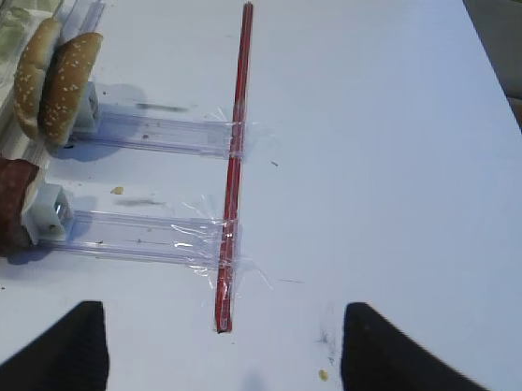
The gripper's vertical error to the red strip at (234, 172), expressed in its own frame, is 1.5 in down.
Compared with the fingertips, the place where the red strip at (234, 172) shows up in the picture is higher.
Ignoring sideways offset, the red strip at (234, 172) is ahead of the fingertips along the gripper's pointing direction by 10.6 in.
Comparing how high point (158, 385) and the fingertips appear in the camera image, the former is lower.
